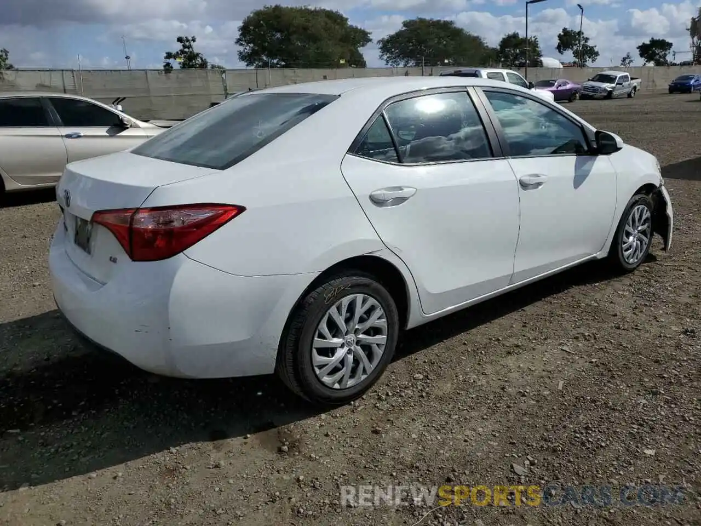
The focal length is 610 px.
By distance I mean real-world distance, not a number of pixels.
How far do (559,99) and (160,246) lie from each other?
36896mm

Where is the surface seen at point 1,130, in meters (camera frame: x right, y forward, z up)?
(-4.60, 8.00, 1.75)

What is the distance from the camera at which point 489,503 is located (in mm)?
2486

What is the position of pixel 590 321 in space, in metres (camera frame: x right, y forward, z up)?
(1.65, 4.17, -0.40)

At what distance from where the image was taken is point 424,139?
3.39 m

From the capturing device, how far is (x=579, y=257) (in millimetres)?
4387

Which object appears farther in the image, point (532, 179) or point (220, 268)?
point (532, 179)

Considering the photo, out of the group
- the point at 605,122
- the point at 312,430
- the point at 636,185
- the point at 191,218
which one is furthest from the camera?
the point at 605,122

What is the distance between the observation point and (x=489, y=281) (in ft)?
12.2

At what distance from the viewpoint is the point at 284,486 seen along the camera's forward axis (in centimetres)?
262

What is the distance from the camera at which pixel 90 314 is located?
278cm

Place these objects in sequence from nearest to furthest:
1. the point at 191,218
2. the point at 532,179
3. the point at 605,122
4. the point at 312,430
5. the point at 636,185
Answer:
1. the point at 191,218
2. the point at 312,430
3. the point at 532,179
4. the point at 636,185
5. the point at 605,122

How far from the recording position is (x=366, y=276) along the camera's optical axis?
3.08 m

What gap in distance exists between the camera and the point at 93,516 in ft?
8.05

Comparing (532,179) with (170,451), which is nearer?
(170,451)

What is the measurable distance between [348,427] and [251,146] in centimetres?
147

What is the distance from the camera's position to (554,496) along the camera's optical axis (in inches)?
99.0

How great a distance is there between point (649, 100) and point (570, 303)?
35552 millimetres

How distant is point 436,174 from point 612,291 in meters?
2.16

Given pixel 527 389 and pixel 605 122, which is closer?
pixel 527 389

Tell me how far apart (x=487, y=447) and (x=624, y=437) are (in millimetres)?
653

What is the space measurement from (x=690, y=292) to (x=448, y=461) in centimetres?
288

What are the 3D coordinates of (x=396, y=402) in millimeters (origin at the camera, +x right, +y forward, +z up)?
(248, 3252, -746)
